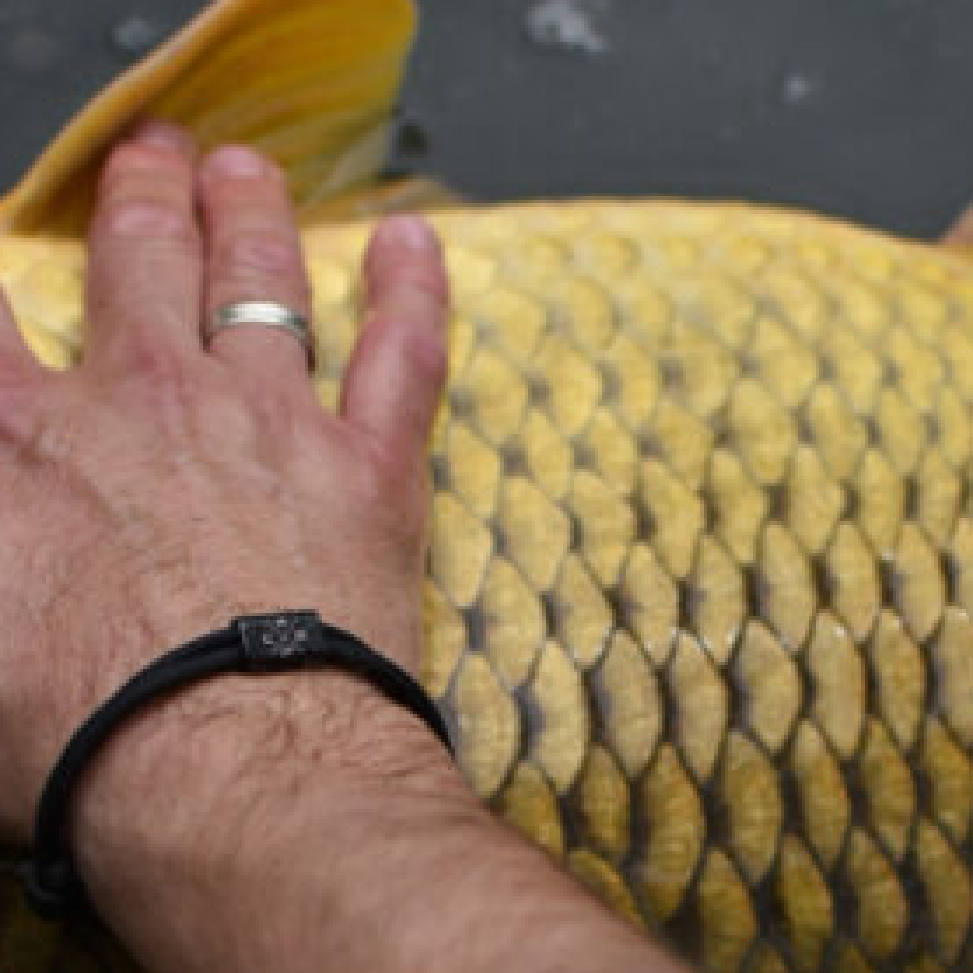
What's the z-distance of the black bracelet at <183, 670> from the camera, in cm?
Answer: 59.6 centimeters.
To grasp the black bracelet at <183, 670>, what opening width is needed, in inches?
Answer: 2.4 inches.
